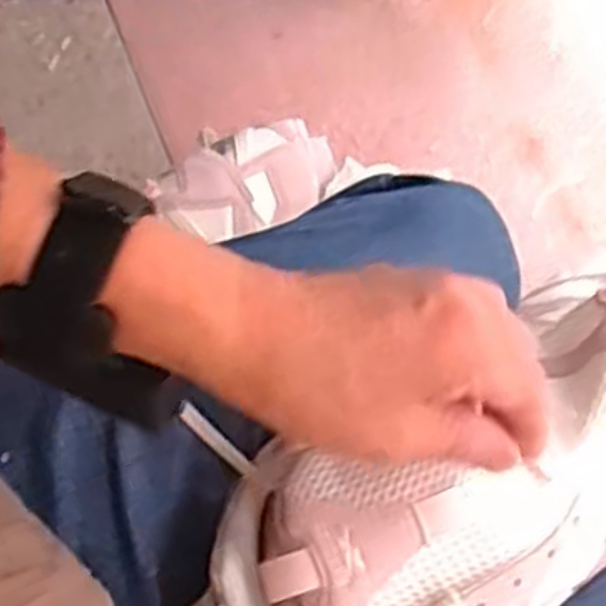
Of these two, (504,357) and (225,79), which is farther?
(225,79)

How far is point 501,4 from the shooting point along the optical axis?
1.005 m

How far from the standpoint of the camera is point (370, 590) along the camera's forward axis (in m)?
0.376

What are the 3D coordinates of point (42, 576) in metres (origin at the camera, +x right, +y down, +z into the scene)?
(-0.085, 0.090, 0.334)

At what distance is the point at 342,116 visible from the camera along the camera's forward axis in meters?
1.007

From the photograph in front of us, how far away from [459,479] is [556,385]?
74mm

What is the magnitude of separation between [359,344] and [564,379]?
0.163 meters

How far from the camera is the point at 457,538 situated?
37.8cm

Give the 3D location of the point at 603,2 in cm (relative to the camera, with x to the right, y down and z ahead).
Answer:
(30.6, -30.6, 101.6)

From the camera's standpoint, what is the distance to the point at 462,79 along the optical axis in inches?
38.97

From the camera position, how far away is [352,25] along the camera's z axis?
3.311 feet

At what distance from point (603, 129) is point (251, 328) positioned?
752 mm

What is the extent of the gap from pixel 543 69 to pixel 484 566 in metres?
0.707

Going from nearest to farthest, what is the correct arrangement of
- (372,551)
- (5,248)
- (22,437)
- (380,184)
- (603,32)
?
(5,248) < (372,551) < (22,437) < (380,184) < (603,32)

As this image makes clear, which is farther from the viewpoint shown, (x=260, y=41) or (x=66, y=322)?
(x=260, y=41)

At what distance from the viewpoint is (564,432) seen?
15.54 inches

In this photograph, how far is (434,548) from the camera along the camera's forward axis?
0.378 metres

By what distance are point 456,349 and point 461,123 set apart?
70.9 cm

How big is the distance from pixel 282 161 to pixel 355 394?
0.457m

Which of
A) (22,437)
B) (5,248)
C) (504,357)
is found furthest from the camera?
(22,437)

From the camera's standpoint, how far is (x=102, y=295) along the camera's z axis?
28.9cm

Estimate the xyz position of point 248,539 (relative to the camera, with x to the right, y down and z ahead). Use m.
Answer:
(-0.023, 0.100, 0.427)
